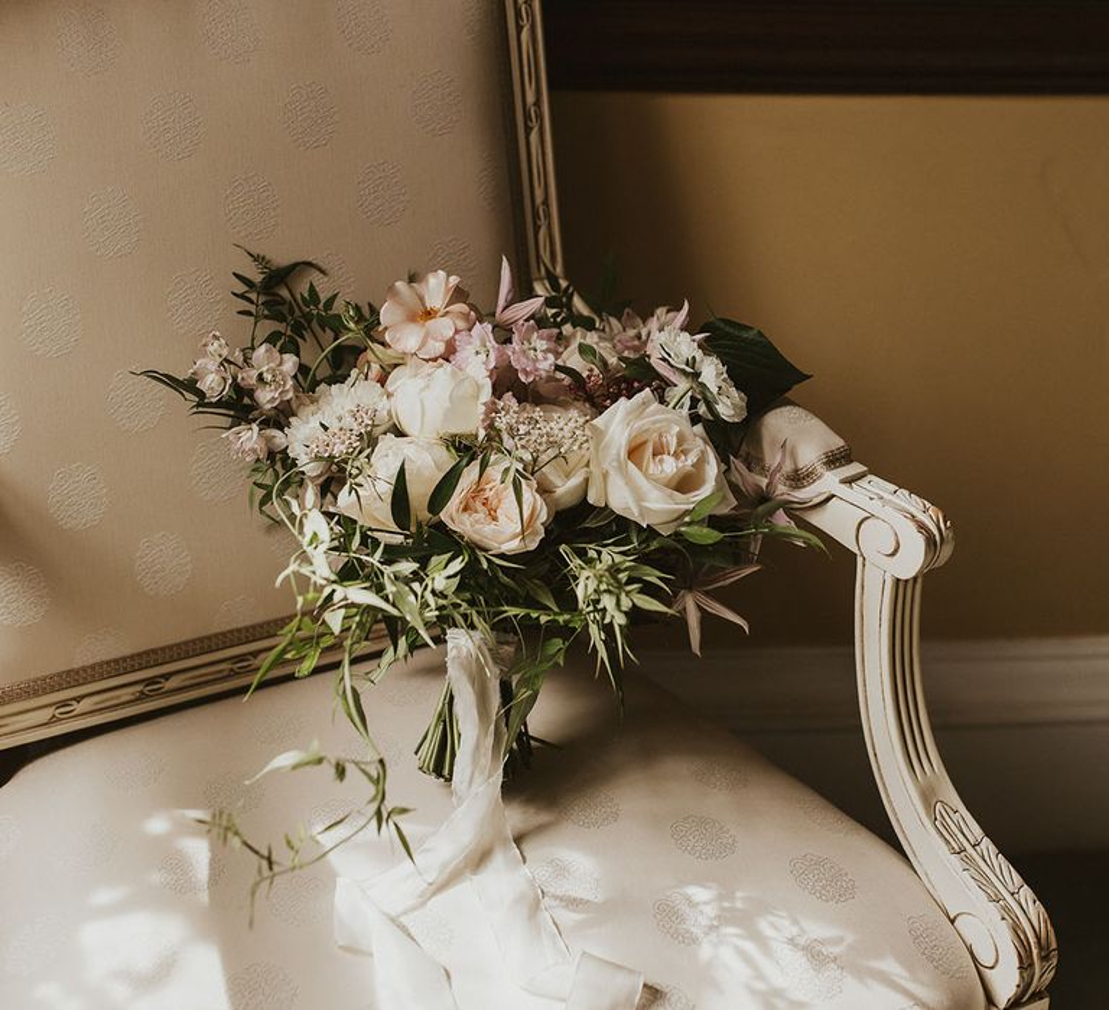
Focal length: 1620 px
<question>quick check: the green leaf at pixel <751, 362> or the white rose at pixel <651, 463> closer to cam? Answer in a sentence.</question>
<answer>Between the white rose at pixel <651, 463> and the green leaf at pixel <751, 362>, the nearer to the camera turns out to be the white rose.</answer>
<question>Is the white rose at pixel <651, 463> small enough across to fit a 4 cm opening? Return a boolean.</question>
<answer>False</answer>
<question>20 cm wide hole, the bridal bouquet pass or not
Return a boolean.</question>
<answer>False</answer>
<question>What's the distance from my viewpoint to the bridal bouquet in centimetres? Answer in a sentence.</question>
<answer>The bridal bouquet is at a depth of 87.9 cm.</answer>
